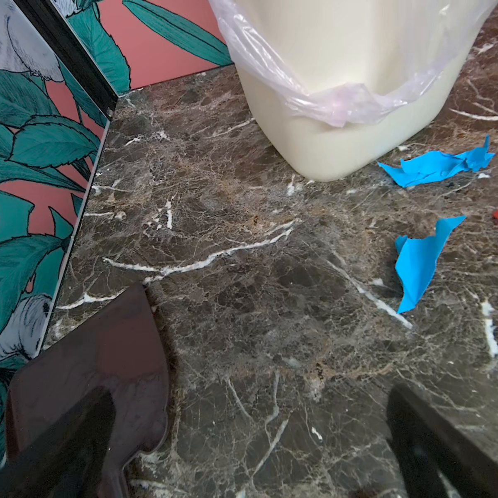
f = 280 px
(1) gripper to the dark brown plate at <98, 353>: go left or go right?
Solution: Left, no doubt.
(2) How far does the camera sit from the dark brown plate at <98, 353>? No need to be exact.
Solution: The dark brown plate at <98, 353> sits about 285 mm away.
